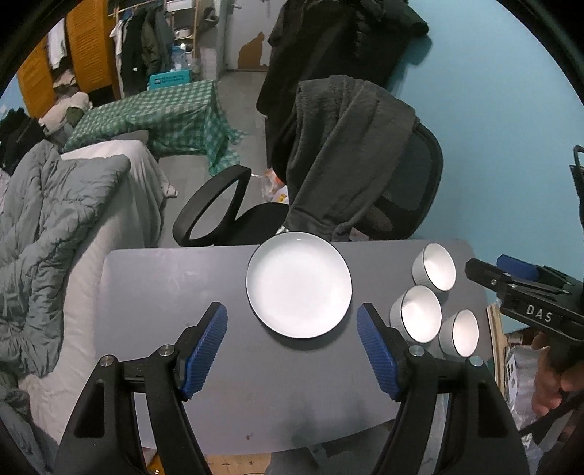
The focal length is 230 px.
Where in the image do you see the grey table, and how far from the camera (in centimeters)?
(175, 292), 33.0 centimeters

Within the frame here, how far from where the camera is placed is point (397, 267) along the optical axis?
0.430m

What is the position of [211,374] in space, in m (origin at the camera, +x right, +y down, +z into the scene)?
(-0.121, 0.198, 0.288)

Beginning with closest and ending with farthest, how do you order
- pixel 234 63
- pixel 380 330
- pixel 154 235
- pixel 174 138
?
pixel 380 330 → pixel 154 235 → pixel 174 138 → pixel 234 63

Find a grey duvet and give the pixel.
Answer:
(47, 227)

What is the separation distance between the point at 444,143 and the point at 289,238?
63.8 centimetres

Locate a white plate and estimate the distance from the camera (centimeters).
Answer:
[298, 284], 36.7 centimeters

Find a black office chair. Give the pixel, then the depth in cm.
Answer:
(398, 190), 49.9 cm

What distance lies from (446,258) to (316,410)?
16.14 inches

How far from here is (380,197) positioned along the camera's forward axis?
0.543 metres

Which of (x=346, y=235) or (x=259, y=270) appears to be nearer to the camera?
(x=259, y=270)

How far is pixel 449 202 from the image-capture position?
583 mm

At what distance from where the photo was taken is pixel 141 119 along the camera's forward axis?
937 millimetres

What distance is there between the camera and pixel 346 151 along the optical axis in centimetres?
48.2

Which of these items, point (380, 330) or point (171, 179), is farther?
point (171, 179)

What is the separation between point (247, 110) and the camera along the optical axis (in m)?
1.585

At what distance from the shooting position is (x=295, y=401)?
0.290 metres

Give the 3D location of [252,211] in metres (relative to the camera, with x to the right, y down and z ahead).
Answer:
(-0.114, -0.108, 0.674)

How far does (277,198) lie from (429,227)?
676 mm

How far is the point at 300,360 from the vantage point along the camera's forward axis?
32.1 centimetres

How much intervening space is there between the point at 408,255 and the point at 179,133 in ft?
4.514
